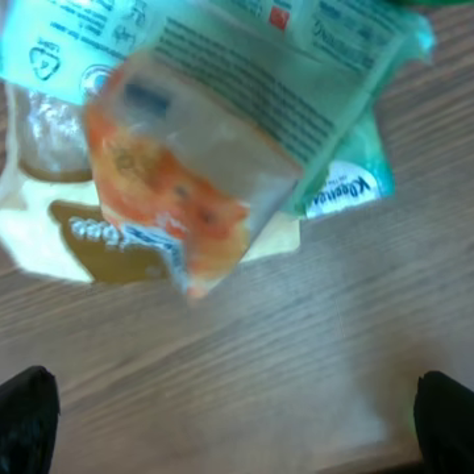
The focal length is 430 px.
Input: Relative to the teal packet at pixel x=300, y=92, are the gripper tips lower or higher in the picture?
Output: lower
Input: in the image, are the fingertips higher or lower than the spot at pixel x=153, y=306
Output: lower
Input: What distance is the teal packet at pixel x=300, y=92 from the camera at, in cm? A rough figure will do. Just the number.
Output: 12
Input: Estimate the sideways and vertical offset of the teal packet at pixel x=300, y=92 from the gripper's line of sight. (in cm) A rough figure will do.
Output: right: 2; up: 6
